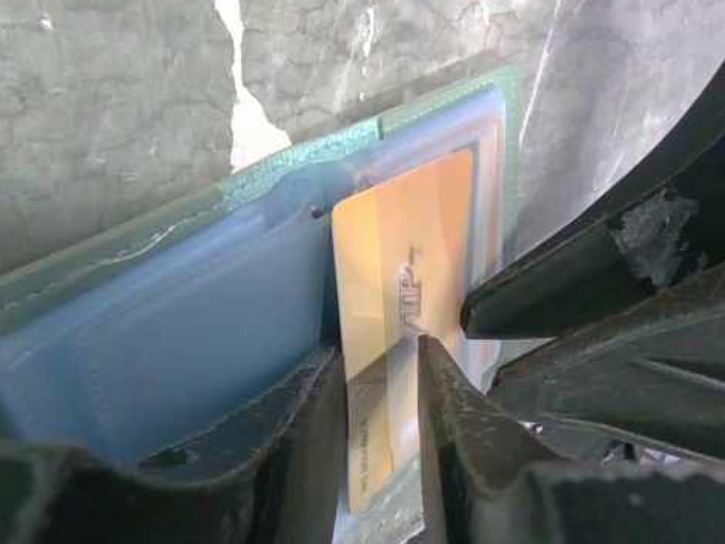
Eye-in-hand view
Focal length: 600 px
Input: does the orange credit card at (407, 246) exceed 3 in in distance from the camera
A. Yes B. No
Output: A.
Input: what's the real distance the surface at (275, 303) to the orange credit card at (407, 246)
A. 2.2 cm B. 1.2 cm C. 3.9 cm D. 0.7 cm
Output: C.
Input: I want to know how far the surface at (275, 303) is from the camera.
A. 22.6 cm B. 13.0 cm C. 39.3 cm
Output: B.
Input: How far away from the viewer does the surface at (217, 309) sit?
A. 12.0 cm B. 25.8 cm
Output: A.
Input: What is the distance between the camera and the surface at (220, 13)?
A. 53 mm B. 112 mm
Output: B.
